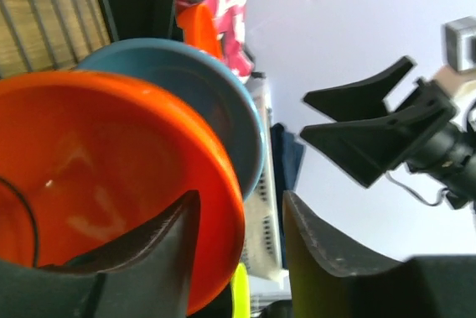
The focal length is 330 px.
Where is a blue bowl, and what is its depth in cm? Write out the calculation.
Pixel: (210, 94)
Opposite edges: (118, 42), (265, 156)
Span in pixels = √((265 - 118)² + (156 - 42)²) = 186 px
Real span ≈ 9.4 cm
Distance from the camera = focal length × real span / span in pixels = 330 × 9.4 / 186 = 16.7 cm
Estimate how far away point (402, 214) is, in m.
0.774
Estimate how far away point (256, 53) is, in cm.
65.1
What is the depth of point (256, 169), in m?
0.187
